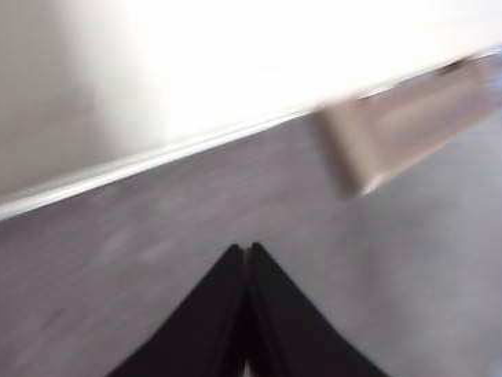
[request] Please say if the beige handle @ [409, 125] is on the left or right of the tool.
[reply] right
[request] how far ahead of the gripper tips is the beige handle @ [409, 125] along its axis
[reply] about 7.9 centimetres
